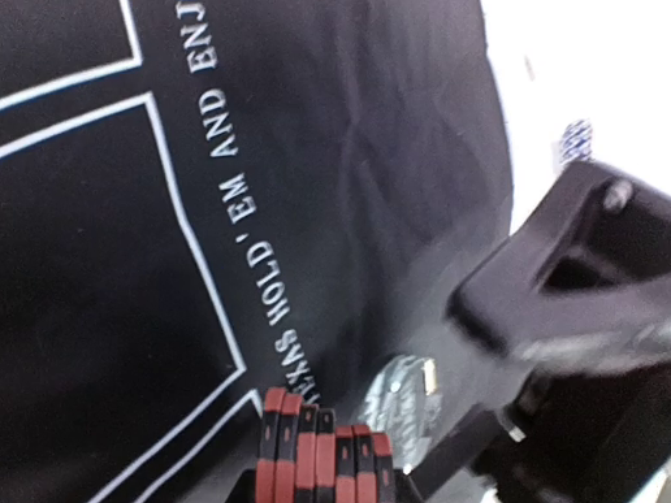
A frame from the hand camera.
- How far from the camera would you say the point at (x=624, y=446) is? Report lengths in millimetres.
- 101 mm
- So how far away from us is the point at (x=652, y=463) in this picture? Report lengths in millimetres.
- 92 mm
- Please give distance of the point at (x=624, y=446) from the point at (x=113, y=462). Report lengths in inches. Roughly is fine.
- 5 in
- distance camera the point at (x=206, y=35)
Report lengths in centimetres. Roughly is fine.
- 9 cm
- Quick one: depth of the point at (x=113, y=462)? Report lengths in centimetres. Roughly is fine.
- 8 cm
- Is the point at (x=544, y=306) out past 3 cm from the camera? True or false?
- true
